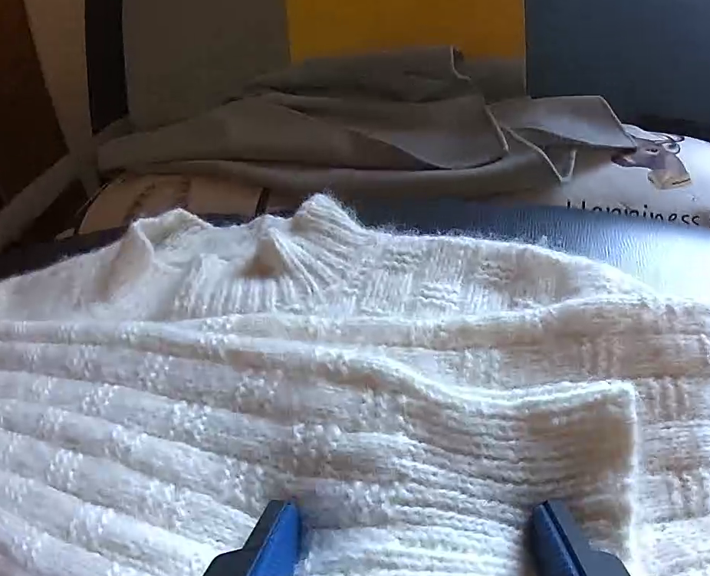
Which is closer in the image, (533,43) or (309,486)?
(309,486)

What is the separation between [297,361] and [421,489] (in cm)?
5.8

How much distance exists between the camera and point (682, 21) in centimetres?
53.2

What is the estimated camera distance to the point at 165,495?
12.9 cm

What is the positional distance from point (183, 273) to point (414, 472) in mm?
162

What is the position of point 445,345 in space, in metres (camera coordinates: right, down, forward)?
(0.031, 0.020, 0.160)

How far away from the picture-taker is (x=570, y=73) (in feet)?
2.03

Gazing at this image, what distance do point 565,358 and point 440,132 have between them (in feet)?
1.59

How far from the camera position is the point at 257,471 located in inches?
5.19

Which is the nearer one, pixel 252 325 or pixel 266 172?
pixel 252 325

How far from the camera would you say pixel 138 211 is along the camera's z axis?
1.964ft

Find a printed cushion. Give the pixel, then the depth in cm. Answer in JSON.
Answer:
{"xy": [682, 202], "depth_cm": 44.0}

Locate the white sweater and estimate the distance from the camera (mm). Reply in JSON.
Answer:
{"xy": [277, 416], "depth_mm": 141}

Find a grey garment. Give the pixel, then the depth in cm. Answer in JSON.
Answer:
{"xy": [337, 132], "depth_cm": 56.7}

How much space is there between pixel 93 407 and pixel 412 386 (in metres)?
0.12

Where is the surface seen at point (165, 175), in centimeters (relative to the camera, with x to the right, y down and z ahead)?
(-27.6, -17.4, 63.9)

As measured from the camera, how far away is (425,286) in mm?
189

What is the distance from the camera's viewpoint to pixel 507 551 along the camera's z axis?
0.10 meters

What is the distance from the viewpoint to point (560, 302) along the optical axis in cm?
15.7

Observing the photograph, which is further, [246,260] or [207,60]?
[207,60]
